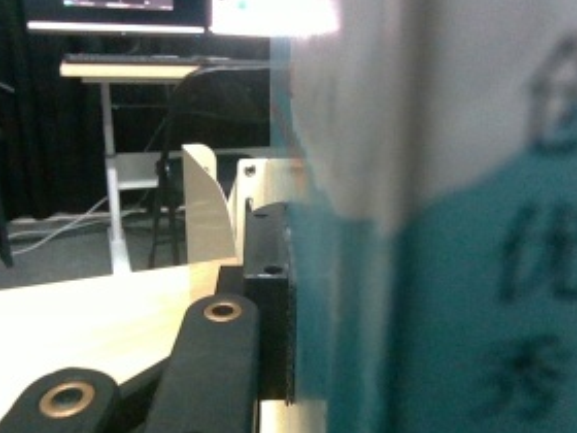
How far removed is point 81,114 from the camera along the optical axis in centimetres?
188.6

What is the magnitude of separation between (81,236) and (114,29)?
0.868 meters

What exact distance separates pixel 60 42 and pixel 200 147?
5.854 feet

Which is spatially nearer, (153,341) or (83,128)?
(153,341)

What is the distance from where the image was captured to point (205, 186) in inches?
10.36

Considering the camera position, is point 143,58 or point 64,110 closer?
point 143,58

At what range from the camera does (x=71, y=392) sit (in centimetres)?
6.3

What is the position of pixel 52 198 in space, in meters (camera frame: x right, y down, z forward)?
(-1.064, -0.079, 1.960)

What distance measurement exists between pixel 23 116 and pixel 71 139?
0.199 meters

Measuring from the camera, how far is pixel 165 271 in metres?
0.488

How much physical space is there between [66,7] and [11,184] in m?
0.804

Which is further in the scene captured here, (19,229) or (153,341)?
(19,229)

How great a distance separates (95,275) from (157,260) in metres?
0.236

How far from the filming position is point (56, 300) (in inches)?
16.51

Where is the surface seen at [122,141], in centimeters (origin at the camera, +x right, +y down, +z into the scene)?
(-70.8, -32.0, 187.7)

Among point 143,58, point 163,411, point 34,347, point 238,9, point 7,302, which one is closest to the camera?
point 163,411

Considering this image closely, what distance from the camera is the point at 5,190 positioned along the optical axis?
1.877 metres

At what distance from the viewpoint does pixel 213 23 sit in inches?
67.59

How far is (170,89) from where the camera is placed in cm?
189.7

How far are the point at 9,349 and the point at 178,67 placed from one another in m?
1.241

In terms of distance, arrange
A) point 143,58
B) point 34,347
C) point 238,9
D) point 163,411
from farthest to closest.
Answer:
point 238,9 → point 143,58 → point 34,347 → point 163,411

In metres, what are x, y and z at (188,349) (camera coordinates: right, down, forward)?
(-0.016, 0.021, 0.069)

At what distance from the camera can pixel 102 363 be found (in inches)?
13.52
